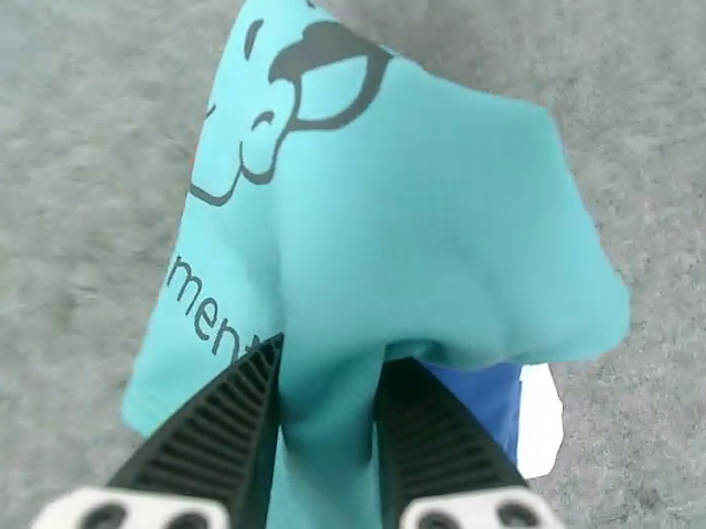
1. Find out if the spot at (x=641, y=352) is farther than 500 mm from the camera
No.
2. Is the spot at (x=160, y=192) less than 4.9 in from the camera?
No.
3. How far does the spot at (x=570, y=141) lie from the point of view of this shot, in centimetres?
31.2 cm.
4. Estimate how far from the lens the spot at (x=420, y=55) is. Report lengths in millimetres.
306 mm.
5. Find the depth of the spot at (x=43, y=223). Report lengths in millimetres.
269 mm.
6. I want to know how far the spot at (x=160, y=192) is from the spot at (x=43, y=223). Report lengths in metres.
0.063 m.
